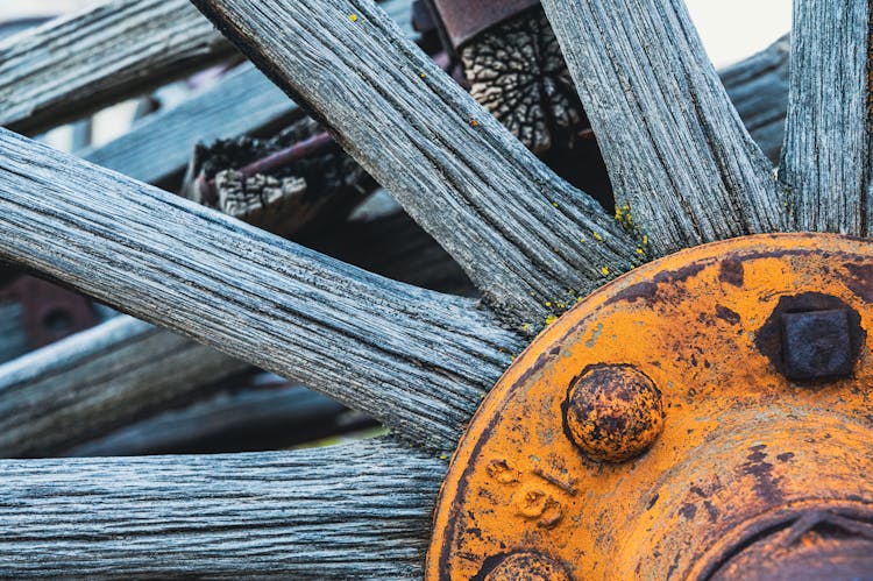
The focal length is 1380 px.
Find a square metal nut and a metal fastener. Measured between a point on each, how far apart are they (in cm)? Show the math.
Square metal nut: pixel (817, 345), depth ≈ 41.2 cm
Metal fastener: pixel (614, 412), depth ≈ 40.9 cm
Gap across the image ≈ 6.4 cm
Depth gap = 41.2 - 40.9 = 0.3 cm
Distance = √(gap across the image² + depth gap²) = √(6.4² + 0.3²) = 6.4 cm
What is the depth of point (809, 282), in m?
0.415
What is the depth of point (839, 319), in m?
0.411
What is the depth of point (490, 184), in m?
0.444
